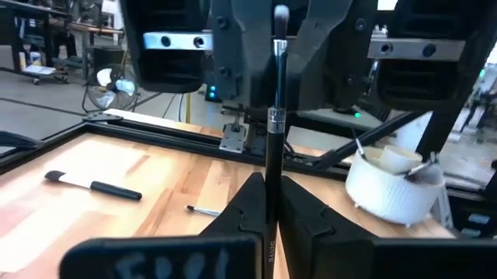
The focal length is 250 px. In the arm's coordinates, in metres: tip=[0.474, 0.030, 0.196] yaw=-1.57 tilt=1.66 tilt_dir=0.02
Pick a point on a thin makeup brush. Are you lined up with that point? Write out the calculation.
Thin makeup brush: pixel (273, 116)
Spot straight below the gripper: (274, 185)
Error right in the picture ~ -0.008 m
Error up in the picture ~ -0.014 m (measured parallel to the ground, though from here the point appears above the landing spot)
Picture right, in the arm's axes = (cos(yaw), sin(yaw)) = (cos(-1.57), sin(-1.57)) = (0.001, -1.000)
Picture up, in the arm's axes = (-sin(yaw), cos(yaw)) = (1.000, 0.001)
Move = error right * picture right + error up * picture up = -0.008 * (0.001, -1.000) + (-0.014) * (1.000, 0.001) = (-0.014, 0.008) m
Goal = tip + move = (0.474, 0.030) + (-0.014, 0.008) = (0.460, 0.038) m
Distance to move = sqrt((-0.014)**2 + 0.008**2) = 0.016 m
Lined up (within 0.02 m)? 0.016 < 0.02, so yes
